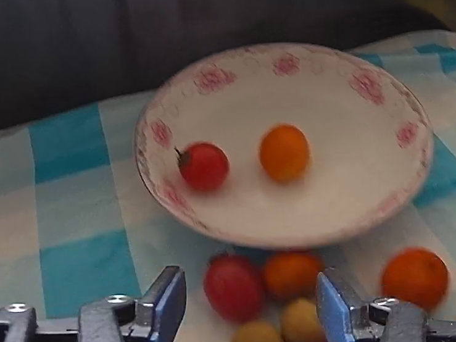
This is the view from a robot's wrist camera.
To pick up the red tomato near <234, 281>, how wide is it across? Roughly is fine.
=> Roughly 0.03 m.
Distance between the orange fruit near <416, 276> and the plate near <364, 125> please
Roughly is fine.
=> Roughly 0.13 m.
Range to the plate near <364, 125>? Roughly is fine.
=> Roughly 0.31 m.
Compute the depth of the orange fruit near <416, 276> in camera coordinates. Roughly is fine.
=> Roughly 0.21 m.
